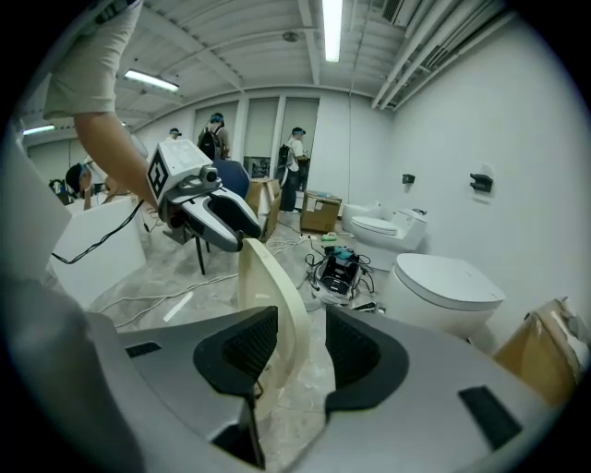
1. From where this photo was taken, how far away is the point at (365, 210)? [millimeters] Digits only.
2175
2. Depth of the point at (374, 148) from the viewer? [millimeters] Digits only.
2404
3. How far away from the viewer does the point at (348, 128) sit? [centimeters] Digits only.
238.7
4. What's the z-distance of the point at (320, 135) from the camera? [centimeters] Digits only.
256.7
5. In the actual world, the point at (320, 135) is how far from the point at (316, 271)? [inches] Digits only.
114.0
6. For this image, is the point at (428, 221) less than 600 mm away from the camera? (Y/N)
N
